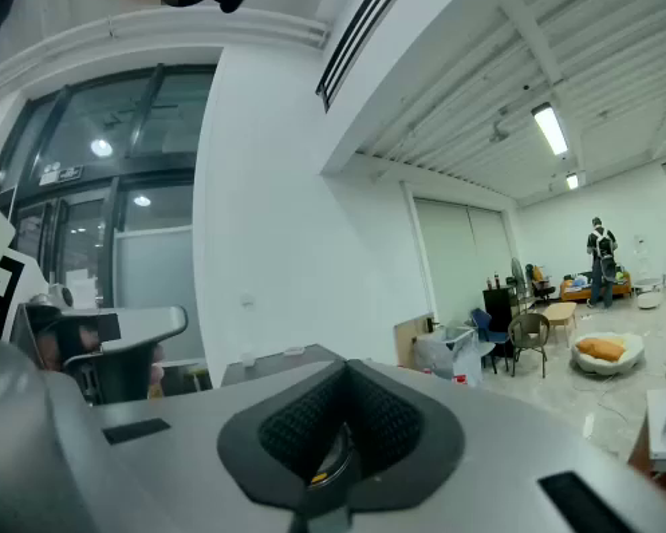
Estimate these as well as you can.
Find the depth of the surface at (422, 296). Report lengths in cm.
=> 219.1
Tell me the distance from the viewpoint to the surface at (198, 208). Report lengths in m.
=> 1.421
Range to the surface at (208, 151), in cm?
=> 149.1
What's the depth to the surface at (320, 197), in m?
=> 1.869
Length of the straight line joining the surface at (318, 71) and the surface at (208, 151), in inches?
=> 78.4
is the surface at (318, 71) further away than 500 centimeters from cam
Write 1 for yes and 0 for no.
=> 0
